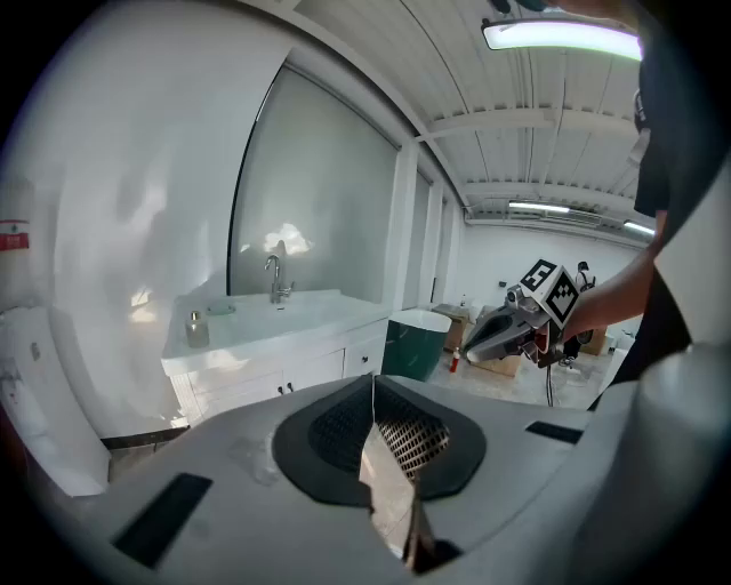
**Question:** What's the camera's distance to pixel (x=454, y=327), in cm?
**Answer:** 207.2 cm from the camera.

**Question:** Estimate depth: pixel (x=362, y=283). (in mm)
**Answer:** It's about 1664 mm away.

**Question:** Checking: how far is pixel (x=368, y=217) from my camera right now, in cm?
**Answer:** 155.6 cm.

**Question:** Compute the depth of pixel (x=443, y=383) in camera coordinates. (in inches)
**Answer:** Pixel (x=443, y=383) sits about 58.4 in away.

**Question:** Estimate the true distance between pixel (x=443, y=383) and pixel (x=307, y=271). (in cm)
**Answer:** It's about 158.4 cm.

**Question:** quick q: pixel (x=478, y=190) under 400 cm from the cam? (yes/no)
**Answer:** yes

